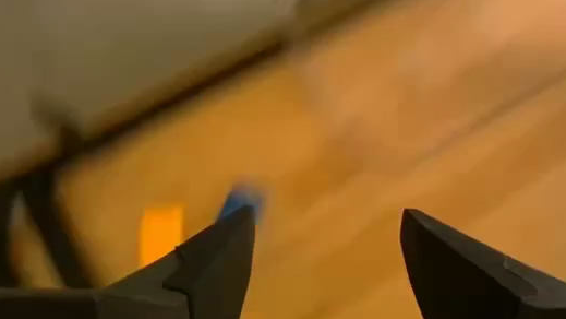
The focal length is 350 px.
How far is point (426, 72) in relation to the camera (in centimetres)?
37.3

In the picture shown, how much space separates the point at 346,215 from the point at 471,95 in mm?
189

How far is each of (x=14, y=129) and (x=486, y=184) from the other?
46.3cm

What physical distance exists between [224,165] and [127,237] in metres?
0.109

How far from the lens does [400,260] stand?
0.328 metres

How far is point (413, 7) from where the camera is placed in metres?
0.390

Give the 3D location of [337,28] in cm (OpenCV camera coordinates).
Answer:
(5.9, -14.1, 38.0)

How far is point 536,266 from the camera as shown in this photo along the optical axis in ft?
1.079

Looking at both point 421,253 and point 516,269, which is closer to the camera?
point 516,269

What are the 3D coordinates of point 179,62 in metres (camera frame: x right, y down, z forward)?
(-0.105, -0.099, 0.365)

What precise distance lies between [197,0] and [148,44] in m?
0.072

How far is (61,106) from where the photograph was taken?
0.351 m

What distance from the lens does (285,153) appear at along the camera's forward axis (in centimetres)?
34.8

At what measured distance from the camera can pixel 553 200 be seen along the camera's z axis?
344mm

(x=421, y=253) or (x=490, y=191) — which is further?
(x=490, y=191)

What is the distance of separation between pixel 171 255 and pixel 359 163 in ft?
0.958

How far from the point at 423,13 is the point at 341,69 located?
0.118m

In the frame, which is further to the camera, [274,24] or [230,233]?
[274,24]

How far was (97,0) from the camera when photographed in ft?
1.258

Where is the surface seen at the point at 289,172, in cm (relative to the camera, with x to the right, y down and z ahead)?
(0.7, 1.2, 34.4)

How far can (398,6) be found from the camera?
1.277 feet

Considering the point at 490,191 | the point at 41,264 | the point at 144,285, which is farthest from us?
the point at 490,191

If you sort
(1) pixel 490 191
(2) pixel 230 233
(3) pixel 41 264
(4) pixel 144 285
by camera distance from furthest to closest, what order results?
1. (1) pixel 490 191
2. (3) pixel 41 264
3. (2) pixel 230 233
4. (4) pixel 144 285
